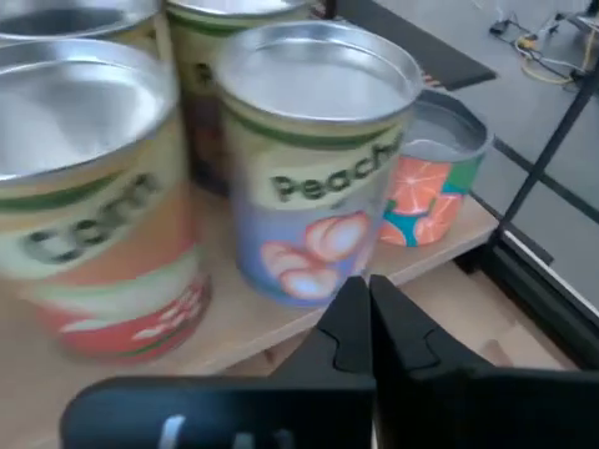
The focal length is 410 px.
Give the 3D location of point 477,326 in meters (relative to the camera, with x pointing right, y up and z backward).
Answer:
(0.104, -0.060, -0.232)

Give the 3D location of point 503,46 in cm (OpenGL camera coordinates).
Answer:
(132.0, 115.1, -256.1)

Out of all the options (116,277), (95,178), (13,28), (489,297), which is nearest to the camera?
(95,178)

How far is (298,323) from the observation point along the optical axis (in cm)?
18.4

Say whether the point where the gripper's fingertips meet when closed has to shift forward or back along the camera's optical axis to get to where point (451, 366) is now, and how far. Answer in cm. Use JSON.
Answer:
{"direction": "back", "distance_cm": 4.8}

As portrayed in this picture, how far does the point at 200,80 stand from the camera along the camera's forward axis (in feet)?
0.628

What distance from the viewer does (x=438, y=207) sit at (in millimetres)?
195

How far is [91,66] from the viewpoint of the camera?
5.31 inches

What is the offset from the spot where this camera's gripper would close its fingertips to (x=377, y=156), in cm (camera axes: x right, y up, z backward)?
(0.8, 4.1, -2.2)

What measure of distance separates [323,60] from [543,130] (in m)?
2.138

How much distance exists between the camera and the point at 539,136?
6.104ft

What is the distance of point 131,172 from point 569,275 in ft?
5.011

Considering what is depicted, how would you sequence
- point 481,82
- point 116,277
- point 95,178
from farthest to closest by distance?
point 481,82 → point 116,277 → point 95,178

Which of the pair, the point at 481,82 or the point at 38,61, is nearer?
the point at 38,61

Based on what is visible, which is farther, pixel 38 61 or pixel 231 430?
pixel 38 61

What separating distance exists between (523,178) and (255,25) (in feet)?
5.729

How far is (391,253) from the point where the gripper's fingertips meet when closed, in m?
0.107

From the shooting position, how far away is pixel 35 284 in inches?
4.77

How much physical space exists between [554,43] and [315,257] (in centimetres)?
311.7

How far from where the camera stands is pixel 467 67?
232.0 cm

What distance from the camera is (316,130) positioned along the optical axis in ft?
0.384

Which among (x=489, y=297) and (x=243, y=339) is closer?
(x=243, y=339)

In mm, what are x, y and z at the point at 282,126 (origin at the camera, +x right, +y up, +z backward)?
(-5, 28, -119)

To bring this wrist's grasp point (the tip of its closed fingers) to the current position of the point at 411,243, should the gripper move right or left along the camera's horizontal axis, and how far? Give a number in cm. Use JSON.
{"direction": "right", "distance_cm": 4.2}

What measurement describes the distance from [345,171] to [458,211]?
108 millimetres

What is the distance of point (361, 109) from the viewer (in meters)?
0.122
